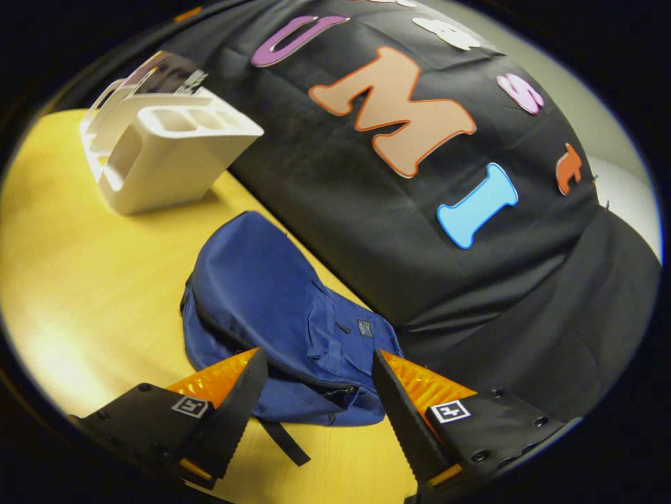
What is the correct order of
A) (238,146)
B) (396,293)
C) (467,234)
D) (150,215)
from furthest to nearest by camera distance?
(396,293) → (467,234) → (238,146) → (150,215)

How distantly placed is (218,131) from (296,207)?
36.5cm

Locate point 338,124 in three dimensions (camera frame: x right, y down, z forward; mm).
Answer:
(10, -364, 477)

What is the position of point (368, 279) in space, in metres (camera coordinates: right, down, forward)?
(0.100, 0.094, 0.662)

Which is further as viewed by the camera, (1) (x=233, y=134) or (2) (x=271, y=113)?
(2) (x=271, y=113)

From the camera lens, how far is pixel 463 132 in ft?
1.47

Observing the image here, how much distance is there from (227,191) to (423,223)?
1.714ft

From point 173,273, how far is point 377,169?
51.0 centimetres

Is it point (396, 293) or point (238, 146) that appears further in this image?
point (396, 293)

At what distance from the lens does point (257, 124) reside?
19.22 inches

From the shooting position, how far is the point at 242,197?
525mm

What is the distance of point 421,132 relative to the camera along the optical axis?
0.46m

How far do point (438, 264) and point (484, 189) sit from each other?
298 millimetres

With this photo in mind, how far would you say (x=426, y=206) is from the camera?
0.56 m

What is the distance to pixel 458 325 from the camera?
723mm

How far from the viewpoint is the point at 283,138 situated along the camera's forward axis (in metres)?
0.51

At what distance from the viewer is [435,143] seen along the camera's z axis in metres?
0.48

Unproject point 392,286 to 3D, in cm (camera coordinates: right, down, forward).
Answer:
(17.7, 12.1, 66.7)

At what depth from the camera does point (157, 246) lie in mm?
240

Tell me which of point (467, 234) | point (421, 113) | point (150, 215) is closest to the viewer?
point (150, 215)

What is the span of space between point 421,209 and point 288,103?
482mm

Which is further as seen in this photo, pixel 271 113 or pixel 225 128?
pixel 271 113

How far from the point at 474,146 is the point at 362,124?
321 millimetres
